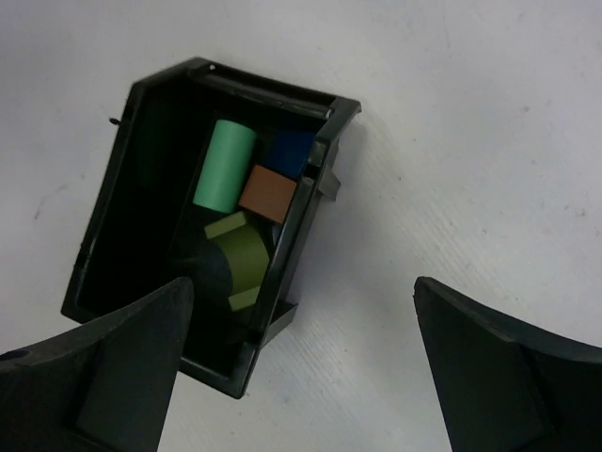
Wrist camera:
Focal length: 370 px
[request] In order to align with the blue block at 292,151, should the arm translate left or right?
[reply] left
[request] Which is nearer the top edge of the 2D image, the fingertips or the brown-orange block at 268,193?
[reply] the brown-orange block at 268,193
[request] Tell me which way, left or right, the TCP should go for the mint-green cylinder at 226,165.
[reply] left
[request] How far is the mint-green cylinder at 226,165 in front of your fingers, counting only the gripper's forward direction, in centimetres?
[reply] 11.3
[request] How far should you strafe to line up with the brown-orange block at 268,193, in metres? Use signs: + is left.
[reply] +0.025
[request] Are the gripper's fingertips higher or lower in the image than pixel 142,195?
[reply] lower
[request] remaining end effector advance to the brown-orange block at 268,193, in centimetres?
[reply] 9.4
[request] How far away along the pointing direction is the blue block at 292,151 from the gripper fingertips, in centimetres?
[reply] 12.2
